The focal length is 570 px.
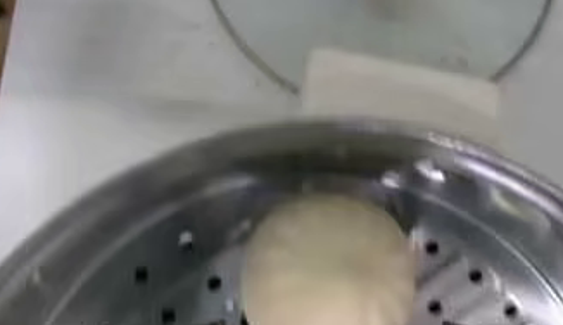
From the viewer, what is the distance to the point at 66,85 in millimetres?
421

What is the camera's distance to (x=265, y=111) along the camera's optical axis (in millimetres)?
422

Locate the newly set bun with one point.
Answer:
(328,282)

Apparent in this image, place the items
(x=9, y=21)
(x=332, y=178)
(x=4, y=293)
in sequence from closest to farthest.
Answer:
(x=4, y=293) → (x=332, y=178) → (x=9, y=21)

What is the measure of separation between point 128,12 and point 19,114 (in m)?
0.11

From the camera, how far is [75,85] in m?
0.42

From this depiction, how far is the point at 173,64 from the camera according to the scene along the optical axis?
42.6 centimetres

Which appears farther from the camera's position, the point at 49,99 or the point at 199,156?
the point at 49,99

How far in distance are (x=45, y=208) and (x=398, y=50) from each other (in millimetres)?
281

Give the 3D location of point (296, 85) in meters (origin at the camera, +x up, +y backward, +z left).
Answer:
(0.056, -0.424, -0.011)

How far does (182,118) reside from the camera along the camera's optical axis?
419 millimetres

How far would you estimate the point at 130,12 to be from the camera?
16.98 inches

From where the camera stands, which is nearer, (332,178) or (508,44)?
(332,178)

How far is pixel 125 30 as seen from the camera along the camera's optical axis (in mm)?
429

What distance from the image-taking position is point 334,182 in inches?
10.47

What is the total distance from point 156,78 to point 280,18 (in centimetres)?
10.3

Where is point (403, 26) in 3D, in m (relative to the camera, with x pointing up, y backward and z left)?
(0.103, -0.433, -0.093)

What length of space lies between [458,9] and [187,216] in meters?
0.29
